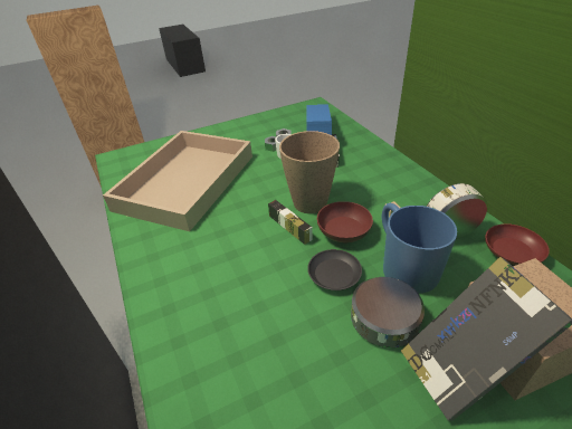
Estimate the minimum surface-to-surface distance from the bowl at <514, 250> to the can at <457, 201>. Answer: 1.3 cm
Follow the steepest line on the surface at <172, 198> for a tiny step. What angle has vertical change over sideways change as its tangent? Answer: 0°
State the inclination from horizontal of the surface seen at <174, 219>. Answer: 90°
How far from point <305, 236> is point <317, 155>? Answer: 15.0 cm
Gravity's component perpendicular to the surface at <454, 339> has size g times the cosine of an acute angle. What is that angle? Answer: 49°
